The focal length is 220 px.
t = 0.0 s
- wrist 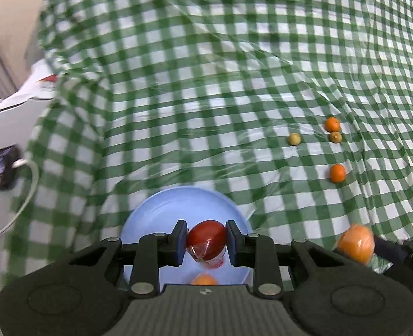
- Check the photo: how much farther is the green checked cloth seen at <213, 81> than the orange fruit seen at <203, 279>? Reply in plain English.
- The gap is 0.273 meters.
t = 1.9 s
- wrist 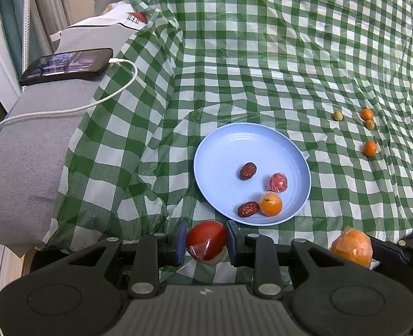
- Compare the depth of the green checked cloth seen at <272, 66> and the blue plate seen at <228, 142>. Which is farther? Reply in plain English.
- The farther one is the green checked cloth.
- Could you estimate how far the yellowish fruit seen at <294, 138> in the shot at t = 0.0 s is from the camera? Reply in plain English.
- 0.423 meters.
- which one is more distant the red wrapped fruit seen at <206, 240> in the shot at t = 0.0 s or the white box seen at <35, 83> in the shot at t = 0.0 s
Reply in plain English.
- Farther: the white box
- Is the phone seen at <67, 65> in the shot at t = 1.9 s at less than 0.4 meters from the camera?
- Yes
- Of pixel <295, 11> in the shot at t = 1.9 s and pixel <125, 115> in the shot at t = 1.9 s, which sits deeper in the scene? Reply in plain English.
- Pixel <295, 11> in the shot at t = 1.9 s is farther.
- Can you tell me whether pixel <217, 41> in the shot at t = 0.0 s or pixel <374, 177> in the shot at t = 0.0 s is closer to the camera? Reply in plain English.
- Pixel <374, 177> in the shot at t = 0.0 s sits closer.
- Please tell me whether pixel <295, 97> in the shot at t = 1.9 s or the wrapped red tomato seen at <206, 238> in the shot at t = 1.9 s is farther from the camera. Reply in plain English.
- The more distant is pixel <295, 97> in the shot at t = 1.9 s.
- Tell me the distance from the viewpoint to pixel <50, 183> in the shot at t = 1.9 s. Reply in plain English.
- Looks like 0.178 meters.
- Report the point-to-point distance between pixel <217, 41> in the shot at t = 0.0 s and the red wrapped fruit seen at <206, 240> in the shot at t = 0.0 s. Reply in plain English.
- Roughly 0.518 meters in a straight line.
